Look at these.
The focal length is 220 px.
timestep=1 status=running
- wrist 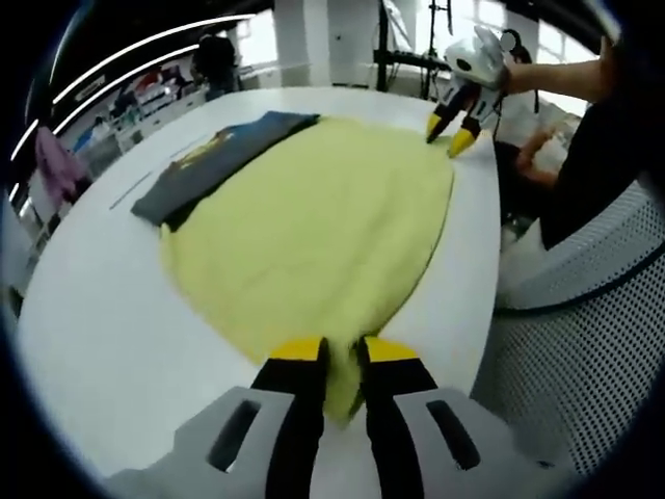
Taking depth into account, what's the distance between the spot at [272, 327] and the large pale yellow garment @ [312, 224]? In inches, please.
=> Roughly 3.6 inches.
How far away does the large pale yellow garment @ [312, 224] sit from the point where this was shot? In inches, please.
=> Roughly 7.3 inches.
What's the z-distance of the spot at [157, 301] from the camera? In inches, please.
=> Roughly 5.3 inches.
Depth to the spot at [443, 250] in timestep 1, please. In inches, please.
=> Roughly 6.5 inches.
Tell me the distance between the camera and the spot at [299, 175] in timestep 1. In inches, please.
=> Roughly 9.3 inches.
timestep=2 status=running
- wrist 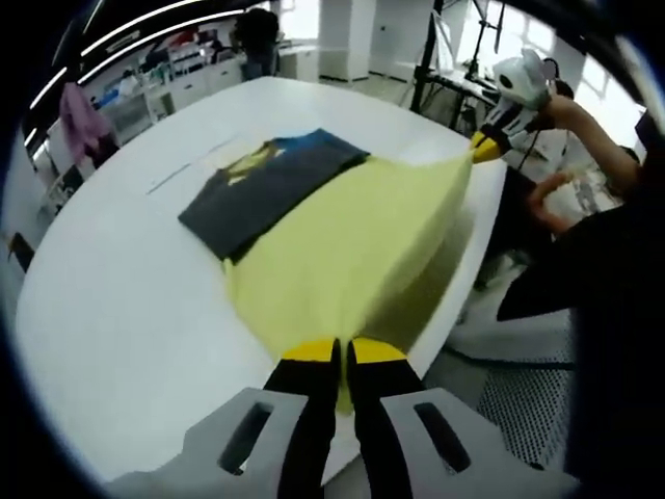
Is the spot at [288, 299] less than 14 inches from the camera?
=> Yes.
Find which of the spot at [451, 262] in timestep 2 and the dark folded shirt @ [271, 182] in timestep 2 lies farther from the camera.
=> The dark folded shirt @ [271, 182] in timestep 2.
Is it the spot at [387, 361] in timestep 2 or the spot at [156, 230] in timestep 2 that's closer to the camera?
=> The spot at [387, 361] in timestep 2.
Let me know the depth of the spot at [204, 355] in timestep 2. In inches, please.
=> Roughly 7.3 inches.
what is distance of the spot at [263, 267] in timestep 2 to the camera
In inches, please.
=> Roughly 9.7 inches.
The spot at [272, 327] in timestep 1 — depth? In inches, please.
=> Roughly 5.0 inches.
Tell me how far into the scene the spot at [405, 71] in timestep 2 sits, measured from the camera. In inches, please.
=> Roughly 129.0 inches.
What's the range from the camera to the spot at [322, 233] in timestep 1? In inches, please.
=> Roughly 7.0 inches.
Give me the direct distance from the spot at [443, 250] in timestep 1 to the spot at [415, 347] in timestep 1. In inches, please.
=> Roughly 3.3 inches.
